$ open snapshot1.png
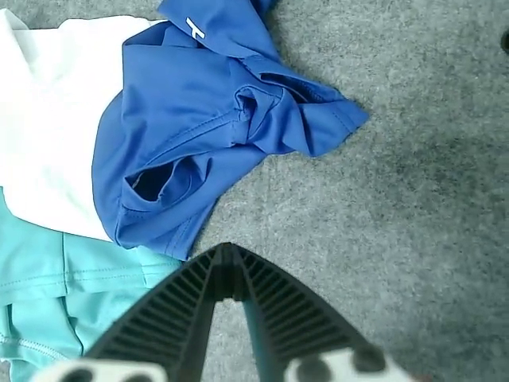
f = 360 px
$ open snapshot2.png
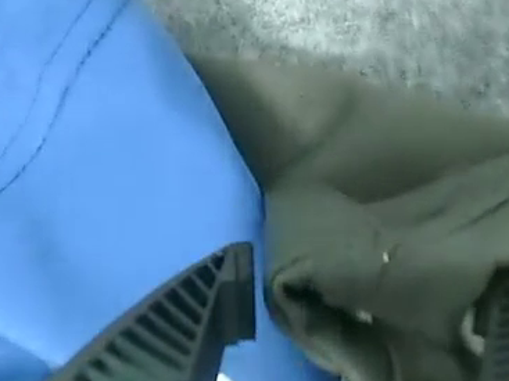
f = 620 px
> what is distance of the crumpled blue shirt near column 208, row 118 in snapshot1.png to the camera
27.2 cm
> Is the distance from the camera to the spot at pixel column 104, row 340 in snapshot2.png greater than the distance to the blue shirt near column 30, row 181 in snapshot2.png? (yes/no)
no
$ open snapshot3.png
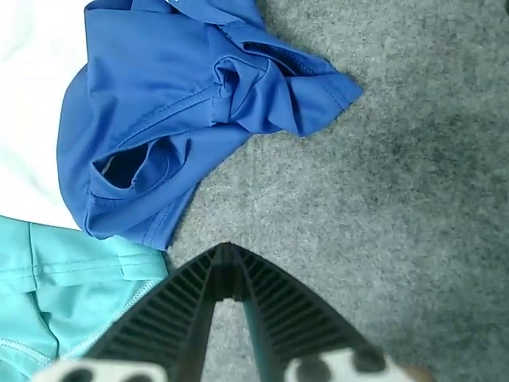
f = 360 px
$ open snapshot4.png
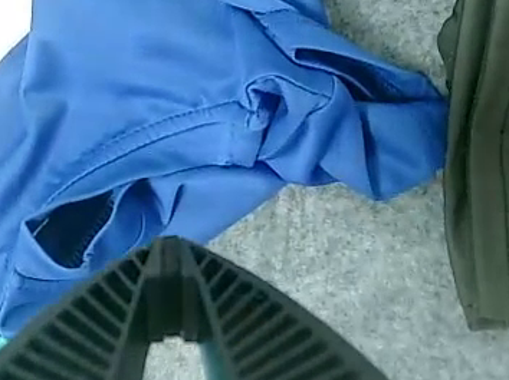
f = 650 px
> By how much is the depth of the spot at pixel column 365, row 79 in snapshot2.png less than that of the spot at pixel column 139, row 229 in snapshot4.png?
8.9 cm
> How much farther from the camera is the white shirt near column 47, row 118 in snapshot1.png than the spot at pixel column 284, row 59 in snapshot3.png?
7.0 cm
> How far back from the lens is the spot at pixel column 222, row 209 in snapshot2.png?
14.0 cm
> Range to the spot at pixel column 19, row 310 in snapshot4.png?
24.6 cm
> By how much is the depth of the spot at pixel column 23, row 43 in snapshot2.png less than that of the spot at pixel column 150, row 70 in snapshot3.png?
8.7 cm
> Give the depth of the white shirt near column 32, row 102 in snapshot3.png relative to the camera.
26.4 cm
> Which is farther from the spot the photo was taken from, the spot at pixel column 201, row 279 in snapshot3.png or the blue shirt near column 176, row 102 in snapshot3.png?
the blue shirt near column 176, row 102 in snapshot3.png
